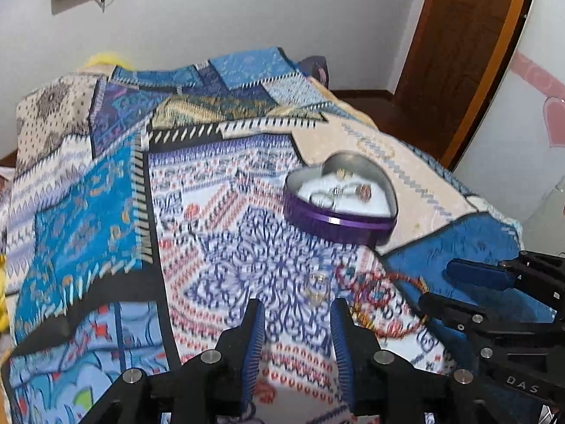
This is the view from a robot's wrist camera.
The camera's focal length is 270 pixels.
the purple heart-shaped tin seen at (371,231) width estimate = 10 cm
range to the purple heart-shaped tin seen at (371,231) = 21 cm
